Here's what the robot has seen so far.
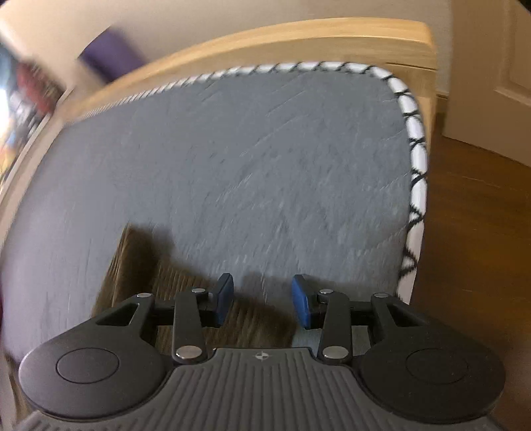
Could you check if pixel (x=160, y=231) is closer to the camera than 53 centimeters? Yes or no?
Yes.
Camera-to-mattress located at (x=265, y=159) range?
Approximately 22.3 centimeters.
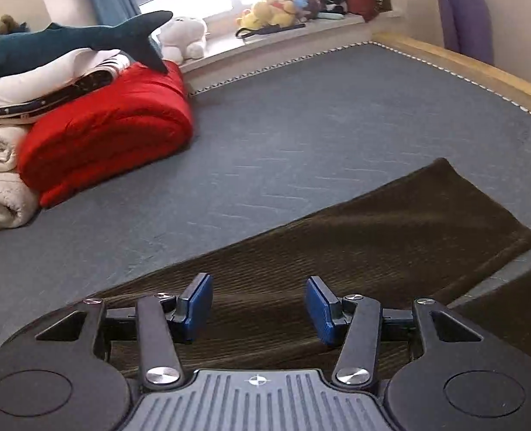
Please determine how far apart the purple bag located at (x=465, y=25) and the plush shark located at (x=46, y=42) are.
Approximately 153.6 centimeters.
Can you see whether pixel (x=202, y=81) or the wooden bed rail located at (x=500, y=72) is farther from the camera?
Pixel (x=202, y=81).
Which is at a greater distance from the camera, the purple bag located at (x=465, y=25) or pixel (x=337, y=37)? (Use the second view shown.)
Pixel (x=337, y=37).
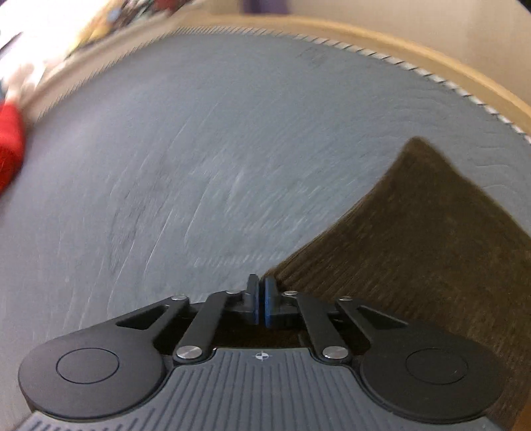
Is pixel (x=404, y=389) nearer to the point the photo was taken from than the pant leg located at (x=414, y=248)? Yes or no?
Yes.
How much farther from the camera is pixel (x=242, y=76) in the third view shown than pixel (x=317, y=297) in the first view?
27.8 centimeters.
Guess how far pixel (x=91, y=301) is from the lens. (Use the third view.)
Approximately 17.6 centimeters.
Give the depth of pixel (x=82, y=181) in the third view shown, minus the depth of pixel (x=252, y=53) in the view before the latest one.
-100.2 centimeters.
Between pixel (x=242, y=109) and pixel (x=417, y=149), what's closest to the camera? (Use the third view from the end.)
Pixel (x=417, y=149).
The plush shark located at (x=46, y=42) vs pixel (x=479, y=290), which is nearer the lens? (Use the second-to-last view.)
Pixel (x=479, y=290).
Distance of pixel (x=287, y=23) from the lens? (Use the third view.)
Approximately 50.9 centimeters.
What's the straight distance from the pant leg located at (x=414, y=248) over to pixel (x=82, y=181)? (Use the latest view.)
Approximately 40.9 centimeters.
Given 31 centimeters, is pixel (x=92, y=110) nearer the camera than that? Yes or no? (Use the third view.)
No.
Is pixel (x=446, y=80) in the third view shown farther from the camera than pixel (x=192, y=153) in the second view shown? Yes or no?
No.
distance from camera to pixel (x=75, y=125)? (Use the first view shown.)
Approximately 72.0 centimeters.
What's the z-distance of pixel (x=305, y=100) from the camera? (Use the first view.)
Approximately 24.2 centimeters.
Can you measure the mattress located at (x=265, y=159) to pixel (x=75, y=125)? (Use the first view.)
Approximately 97.0 centimeters.
